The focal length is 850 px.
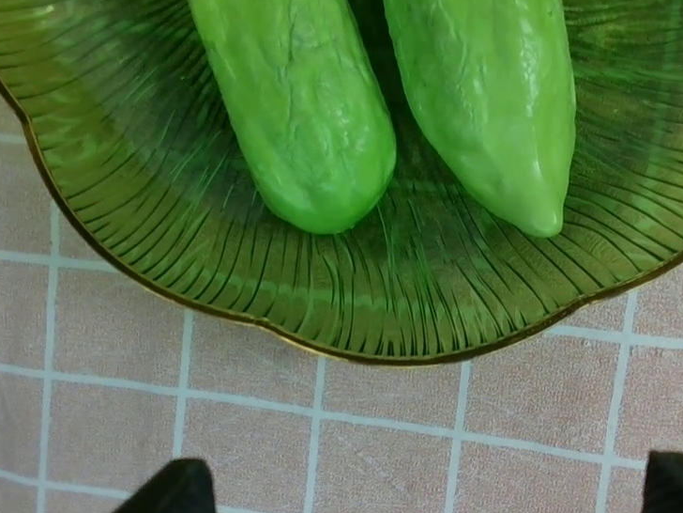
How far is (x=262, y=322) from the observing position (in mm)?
251

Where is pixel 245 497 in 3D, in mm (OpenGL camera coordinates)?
(-34, -84, -298)

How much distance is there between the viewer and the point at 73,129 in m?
0.269

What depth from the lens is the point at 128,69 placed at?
0.283m

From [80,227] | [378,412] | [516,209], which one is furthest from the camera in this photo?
[378,412]

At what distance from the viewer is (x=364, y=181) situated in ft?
0.789

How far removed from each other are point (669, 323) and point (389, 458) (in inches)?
3.99

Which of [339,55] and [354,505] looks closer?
[339,55]

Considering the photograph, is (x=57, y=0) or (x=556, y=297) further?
(x=57, y=0)

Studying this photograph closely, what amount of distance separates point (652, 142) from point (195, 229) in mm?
143

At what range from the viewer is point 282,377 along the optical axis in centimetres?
29.1

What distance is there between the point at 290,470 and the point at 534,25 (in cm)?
16.6

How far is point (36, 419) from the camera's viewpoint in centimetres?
31.0

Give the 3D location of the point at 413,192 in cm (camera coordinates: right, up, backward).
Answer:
(2.3, 2.1, -27.6)

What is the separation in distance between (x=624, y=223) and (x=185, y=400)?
0.521ft

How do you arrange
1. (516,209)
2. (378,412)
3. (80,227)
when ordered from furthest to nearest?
1. (378,412)
2. (80,227)
3. (516,209)

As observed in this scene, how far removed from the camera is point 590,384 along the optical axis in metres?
0.267

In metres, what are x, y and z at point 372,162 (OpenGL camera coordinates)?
(0.009, 0.026, -0.240)

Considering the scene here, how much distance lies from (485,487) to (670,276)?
3.59 inches

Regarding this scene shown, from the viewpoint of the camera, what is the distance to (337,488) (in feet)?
0.951

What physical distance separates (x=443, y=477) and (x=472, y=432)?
0.019 m

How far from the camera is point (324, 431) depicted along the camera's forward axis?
28.9 cm

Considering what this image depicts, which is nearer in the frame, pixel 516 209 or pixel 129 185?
pixel 516 209
